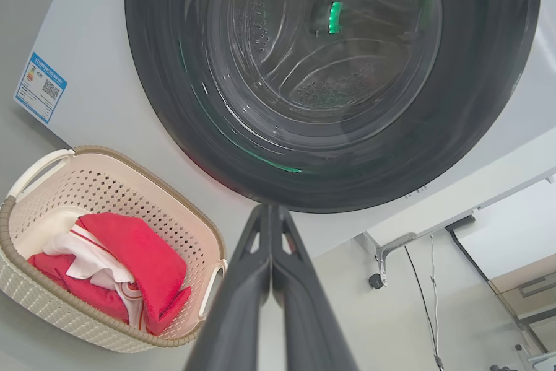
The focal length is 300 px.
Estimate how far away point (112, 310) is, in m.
0.337
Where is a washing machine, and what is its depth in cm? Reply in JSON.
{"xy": [317, 77], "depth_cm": 37.5}
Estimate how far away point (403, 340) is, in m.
1.018
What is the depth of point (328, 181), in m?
0.394
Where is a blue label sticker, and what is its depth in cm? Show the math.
Position in the image: (43, 85)
Edges: (22, 78), (59, 98)
Size in pixels = √((59 − 22)² + (98 − 78)²) = 42 px
Physical size ≈ 6.1 cm
Depth = focal length × physical size ÷ size in pixels = 300 × 6.1 ÷ 42 = 43.6 cm
